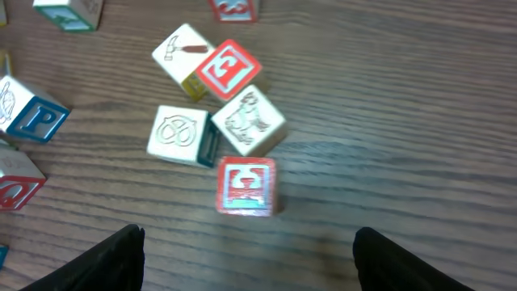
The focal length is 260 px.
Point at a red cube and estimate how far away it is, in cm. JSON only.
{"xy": [245, 187], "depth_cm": 13.4}
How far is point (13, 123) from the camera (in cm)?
16.6
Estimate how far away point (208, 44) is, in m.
0.16
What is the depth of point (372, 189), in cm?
15.3
